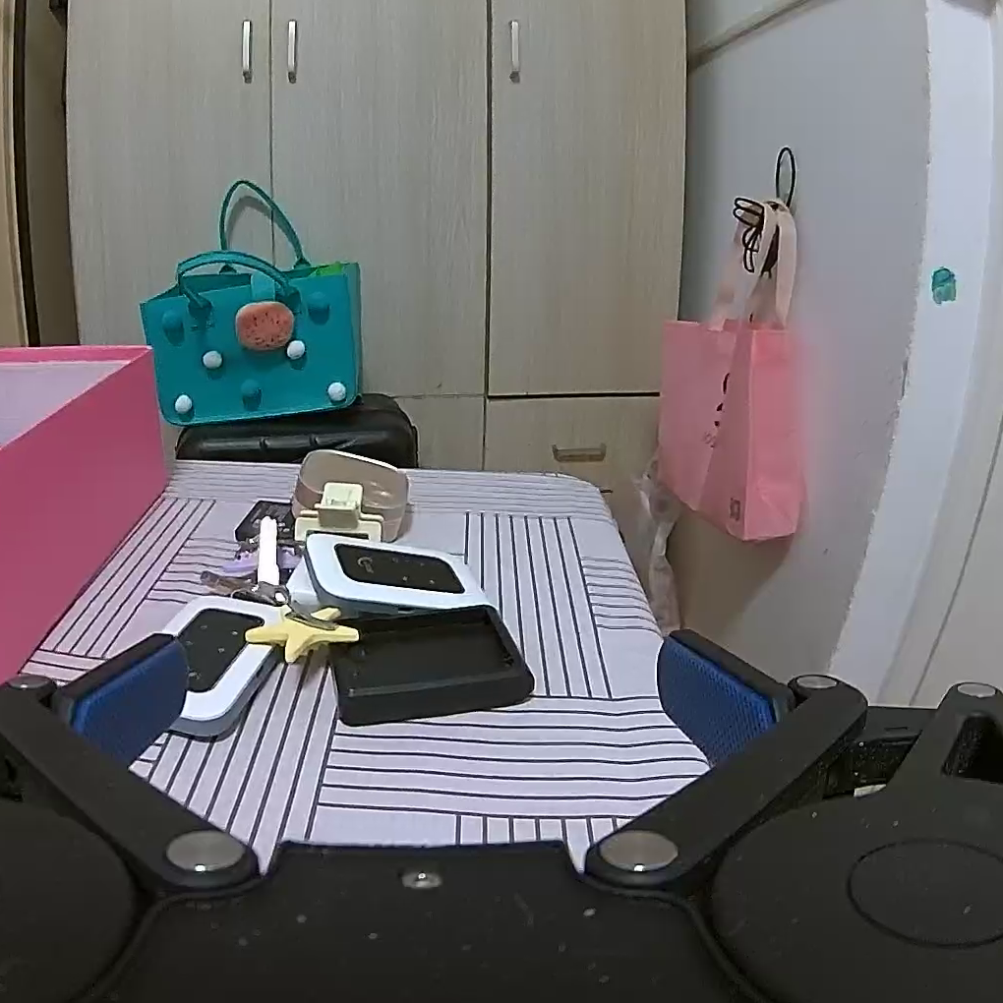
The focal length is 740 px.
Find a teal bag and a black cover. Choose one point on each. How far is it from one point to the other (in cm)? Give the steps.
Teal bag: pixel (246, 341), depth ≈ 97.8 cm
Black cover: pixel (372, 426), depth ≈ 106.3 cm
Difference in the image plane ≈ 20.3 cm
Depth difference = 106.3 - 97.8 = 8.5 cm
Straight-line distance = √(difference in the image plane² + depth difference²) = √(20.3² + 8.5²) = 22.0 cm
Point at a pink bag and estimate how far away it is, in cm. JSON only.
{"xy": [727, 373], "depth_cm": 91.6}
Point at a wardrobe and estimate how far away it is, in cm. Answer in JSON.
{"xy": [405, 13], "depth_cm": 99.4}
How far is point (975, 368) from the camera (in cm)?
58.3
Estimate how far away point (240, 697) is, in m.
0.301
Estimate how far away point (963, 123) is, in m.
0.498
